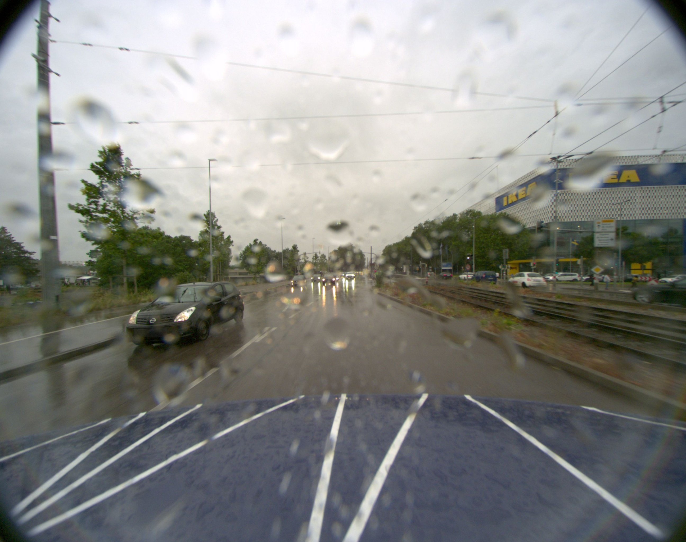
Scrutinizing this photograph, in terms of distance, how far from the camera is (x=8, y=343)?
20.5ft

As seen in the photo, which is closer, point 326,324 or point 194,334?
point 194,334

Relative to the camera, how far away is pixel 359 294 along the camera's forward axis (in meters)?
17.2

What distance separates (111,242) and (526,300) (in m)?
23.9

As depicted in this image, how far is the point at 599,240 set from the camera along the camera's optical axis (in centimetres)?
2076

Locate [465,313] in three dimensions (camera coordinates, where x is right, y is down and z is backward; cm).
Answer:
(485, 158, -965)

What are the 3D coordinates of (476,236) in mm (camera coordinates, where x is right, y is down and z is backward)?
(33989, -9424, -62090)

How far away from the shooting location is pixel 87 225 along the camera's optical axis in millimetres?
12679

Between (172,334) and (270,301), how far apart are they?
33.0 ft

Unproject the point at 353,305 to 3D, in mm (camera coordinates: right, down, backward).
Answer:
(490, 1584, -12241)

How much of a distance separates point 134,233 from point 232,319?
11793mm

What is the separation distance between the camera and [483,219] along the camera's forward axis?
6335cm

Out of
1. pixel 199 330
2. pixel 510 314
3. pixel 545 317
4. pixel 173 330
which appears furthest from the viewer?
pixel 510 314

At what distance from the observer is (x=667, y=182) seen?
63308mm

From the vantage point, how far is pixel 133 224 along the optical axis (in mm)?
13795

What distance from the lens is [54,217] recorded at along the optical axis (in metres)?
9.51

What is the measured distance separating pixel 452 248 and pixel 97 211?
2979 inches

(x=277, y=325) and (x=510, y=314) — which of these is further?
(x=510, y=314)

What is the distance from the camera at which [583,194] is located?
6510 cm

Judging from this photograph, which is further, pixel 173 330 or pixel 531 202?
pixel 531 202

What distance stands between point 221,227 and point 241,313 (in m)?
20.8

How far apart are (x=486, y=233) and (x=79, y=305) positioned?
7065 centimetres

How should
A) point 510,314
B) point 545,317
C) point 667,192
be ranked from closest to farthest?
point 545,317
point 510,314
point 667,192
